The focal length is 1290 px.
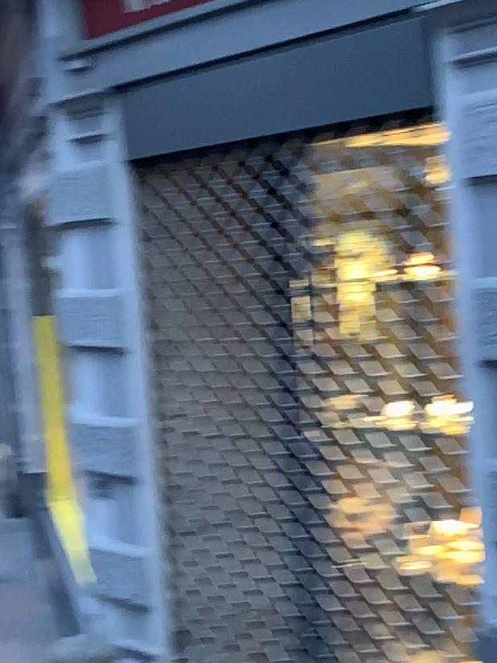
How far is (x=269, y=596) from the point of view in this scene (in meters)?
4.78

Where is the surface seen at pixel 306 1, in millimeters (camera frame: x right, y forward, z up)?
(186, 4146, 1063)

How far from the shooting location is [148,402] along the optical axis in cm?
499

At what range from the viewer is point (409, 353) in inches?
171

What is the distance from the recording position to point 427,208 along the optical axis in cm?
421

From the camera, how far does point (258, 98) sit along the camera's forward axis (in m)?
4.50

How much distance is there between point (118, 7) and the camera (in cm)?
498

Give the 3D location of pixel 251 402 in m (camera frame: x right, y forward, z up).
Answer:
(0.01, 4.69, -0.25)

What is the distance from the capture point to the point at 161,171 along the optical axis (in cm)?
483

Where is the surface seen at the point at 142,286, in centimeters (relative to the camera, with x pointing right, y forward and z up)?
(-40, 494, 17)

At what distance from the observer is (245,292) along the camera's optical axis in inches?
182

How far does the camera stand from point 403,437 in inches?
174
